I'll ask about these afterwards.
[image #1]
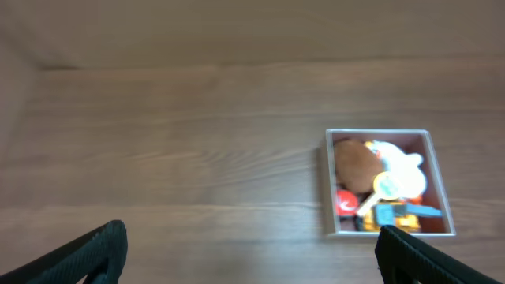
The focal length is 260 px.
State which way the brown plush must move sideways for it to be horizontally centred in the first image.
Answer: Left.
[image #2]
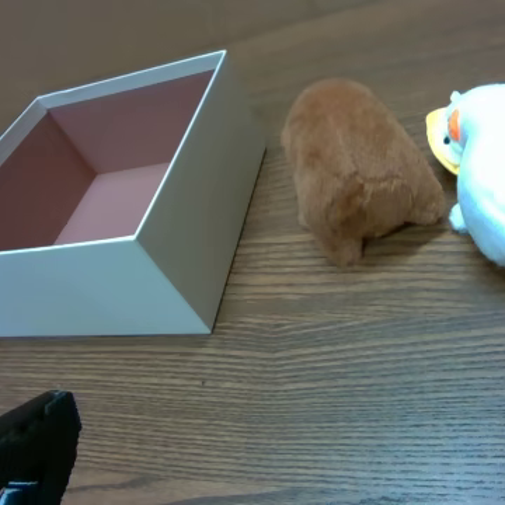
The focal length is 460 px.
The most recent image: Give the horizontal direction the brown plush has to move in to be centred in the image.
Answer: Left.
